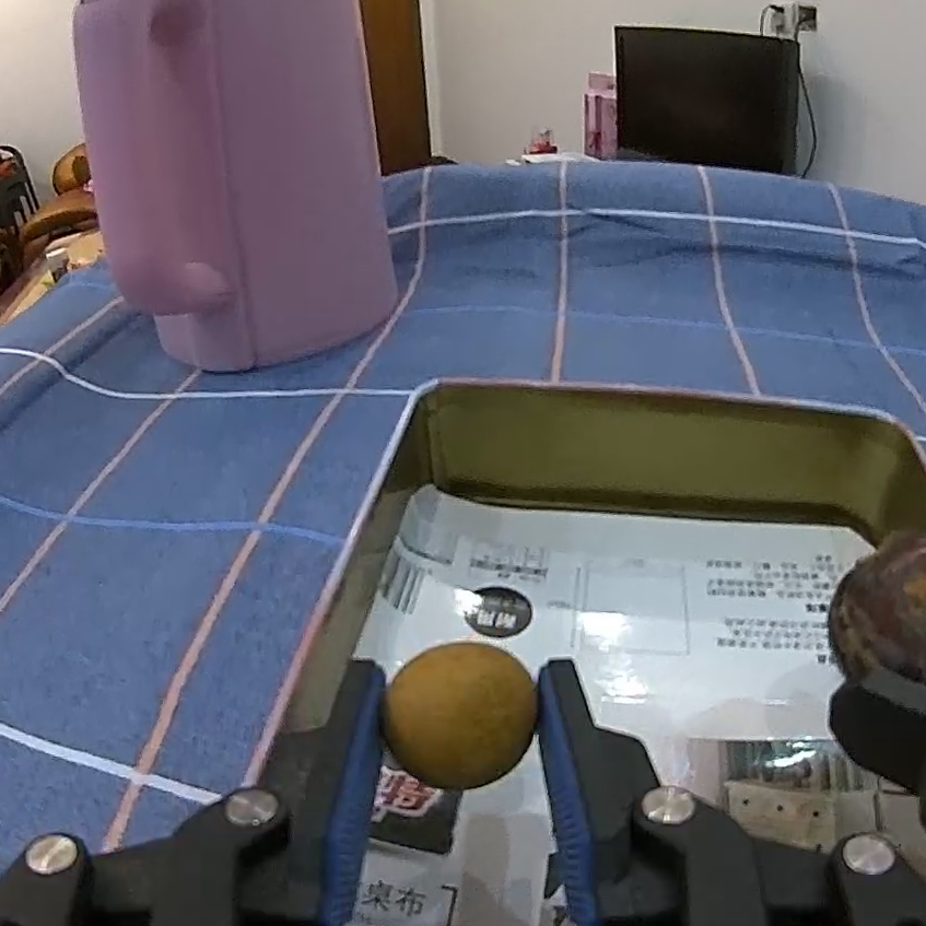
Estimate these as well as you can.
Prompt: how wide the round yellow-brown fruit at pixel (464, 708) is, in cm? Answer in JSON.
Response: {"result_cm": 2.5}

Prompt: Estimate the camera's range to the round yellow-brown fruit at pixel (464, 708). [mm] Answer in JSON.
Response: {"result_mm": 103}

